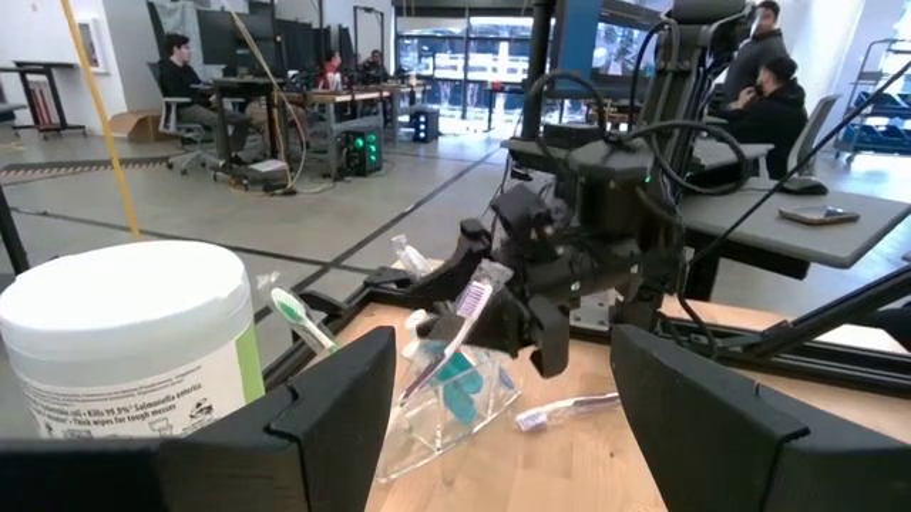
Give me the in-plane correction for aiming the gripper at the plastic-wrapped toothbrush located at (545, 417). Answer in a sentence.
To aim the arm at the plastic-wrapped toothbrush located at (545, 417), jog it 73 millimeters to the right and 241 millimeters down.

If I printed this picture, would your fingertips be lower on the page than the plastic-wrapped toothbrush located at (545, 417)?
No.

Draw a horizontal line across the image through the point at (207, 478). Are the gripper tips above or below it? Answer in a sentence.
The gripper tips appear above the point at (207, 478) in the image.

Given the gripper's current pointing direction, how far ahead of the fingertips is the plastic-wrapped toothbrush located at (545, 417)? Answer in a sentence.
Moving straight along its axis, the tool tip reaches the level of the plastic-wrapped toothbrush located at (545, 417) after 273 millimeters.

